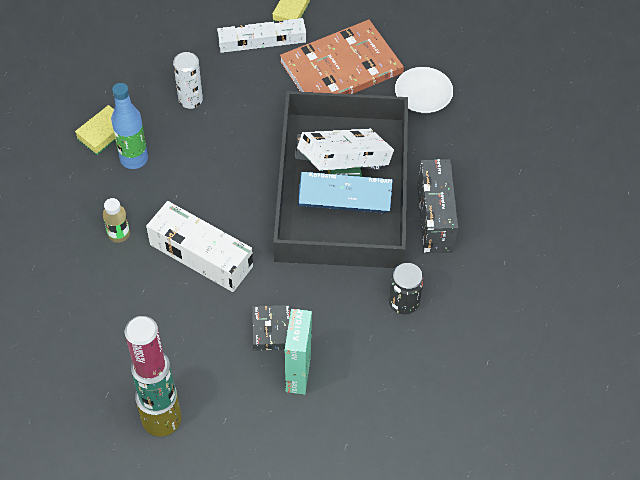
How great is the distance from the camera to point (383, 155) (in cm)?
243.1

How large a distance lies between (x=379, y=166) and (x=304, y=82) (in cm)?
28.5

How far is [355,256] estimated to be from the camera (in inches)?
93.71

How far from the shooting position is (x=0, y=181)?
8.229ft

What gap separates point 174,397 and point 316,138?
1.964 feet

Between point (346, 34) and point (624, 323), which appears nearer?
point (624, 323)

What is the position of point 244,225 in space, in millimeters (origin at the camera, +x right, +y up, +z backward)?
(-155, 30, -2460)

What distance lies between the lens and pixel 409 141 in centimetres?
257.8

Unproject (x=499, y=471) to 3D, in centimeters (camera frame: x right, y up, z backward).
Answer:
(32.8, -42.3, -218.8)

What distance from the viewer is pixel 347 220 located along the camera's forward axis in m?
2.47

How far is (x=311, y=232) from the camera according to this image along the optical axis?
2.45 meters

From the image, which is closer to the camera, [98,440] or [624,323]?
[98,440]

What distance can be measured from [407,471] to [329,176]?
59.9 centimetres

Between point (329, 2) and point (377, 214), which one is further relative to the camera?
point (329, 2)

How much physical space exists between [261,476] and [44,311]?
550mm

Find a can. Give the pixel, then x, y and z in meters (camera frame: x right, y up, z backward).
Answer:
(188, 80), at (-0.278, 0.337, -2.530)

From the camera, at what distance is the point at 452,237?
7.811ft

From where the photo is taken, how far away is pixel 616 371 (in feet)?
7.54
